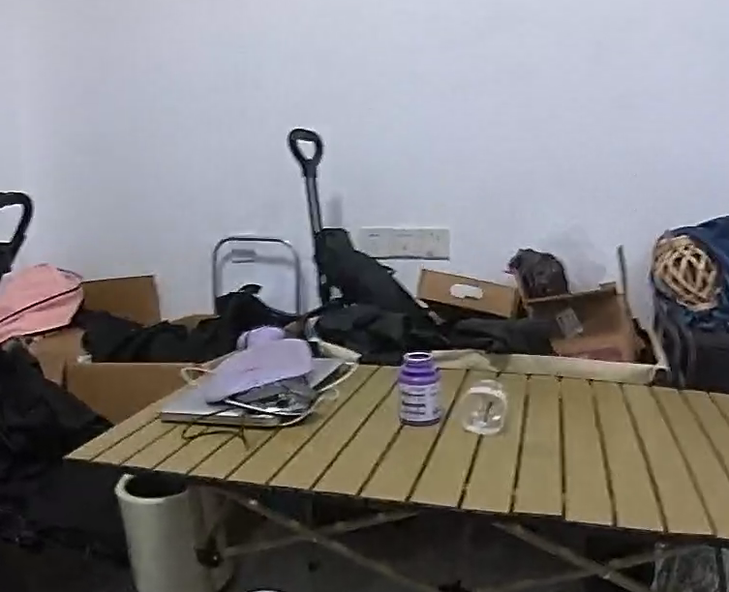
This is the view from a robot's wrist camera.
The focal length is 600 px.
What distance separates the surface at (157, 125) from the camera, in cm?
189.2 centimetres
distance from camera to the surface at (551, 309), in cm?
128.1 centimetres
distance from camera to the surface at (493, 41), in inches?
61.8 inches
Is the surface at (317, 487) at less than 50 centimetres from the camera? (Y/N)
N
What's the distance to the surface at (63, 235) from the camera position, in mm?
2072 millimetres
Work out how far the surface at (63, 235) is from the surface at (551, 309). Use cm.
175.1 centimetres
